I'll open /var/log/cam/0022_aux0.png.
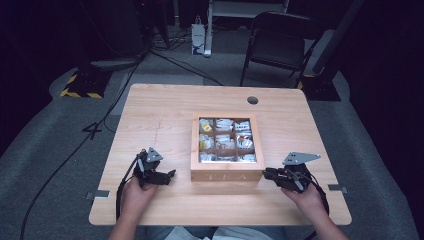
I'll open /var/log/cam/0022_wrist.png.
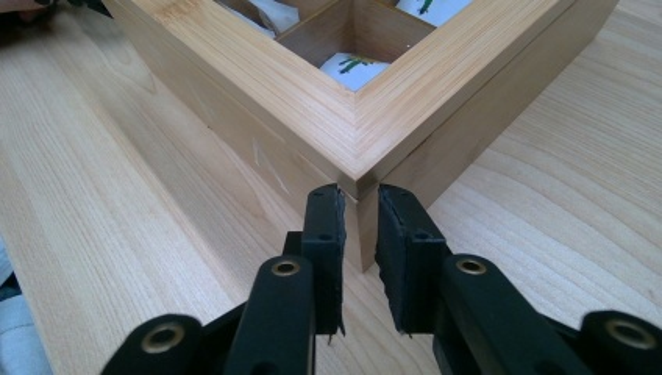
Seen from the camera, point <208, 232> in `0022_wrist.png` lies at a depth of 7.4 in.
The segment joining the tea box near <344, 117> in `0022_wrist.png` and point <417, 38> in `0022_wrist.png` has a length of 2.7 in.
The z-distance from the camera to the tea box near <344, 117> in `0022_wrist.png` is 4.2 in.
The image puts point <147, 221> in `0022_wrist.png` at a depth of 7.7 in.
